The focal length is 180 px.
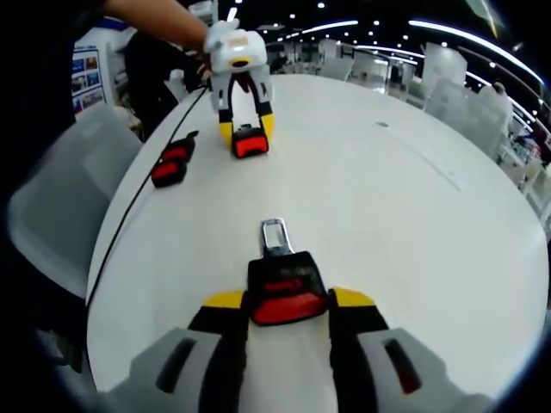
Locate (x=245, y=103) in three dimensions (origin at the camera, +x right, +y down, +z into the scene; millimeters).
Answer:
(-119, -357, 518)

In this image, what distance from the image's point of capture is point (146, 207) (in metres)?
0.199

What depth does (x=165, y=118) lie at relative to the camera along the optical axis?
1.795 feet

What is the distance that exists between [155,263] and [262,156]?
0.204 meters

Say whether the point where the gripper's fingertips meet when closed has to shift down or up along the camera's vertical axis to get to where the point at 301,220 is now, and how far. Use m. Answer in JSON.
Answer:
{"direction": "up", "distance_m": 0.052}

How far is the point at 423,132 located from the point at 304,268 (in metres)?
0.553

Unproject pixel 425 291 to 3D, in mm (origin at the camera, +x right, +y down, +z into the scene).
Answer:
(131, 73, 114)

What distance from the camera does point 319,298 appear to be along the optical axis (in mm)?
100

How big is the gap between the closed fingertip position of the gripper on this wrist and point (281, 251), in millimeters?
34

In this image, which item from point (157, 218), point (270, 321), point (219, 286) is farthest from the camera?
point (157, 218)

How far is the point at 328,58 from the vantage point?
50.77 inches

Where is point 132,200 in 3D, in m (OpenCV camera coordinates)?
(-0.218, -0.015, 0.198)

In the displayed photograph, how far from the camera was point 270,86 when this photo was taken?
0.232 meters

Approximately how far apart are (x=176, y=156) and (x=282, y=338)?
0.921ft

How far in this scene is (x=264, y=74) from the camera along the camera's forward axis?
218mm

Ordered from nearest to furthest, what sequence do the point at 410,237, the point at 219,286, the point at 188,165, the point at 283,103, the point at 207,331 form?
the point at 207,331
the point at 219,286
the point at 410,237
the point at 188,165
the point at 283,103

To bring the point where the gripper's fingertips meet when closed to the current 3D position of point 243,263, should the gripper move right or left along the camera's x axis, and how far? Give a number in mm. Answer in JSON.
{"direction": "left", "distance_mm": 37}

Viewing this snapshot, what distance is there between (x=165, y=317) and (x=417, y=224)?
270 mm

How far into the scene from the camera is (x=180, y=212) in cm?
19.0

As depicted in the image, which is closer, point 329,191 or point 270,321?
point 270,321

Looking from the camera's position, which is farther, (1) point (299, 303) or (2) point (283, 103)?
(2) point (283, 103)

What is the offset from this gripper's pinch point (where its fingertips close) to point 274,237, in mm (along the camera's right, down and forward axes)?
(-11, -38, 37)

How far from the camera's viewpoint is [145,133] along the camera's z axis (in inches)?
50.77

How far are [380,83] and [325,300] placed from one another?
255.61 inches

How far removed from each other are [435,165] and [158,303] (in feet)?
1.532

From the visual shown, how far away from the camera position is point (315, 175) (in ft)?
0.738

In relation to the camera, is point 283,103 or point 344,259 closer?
point 344,259
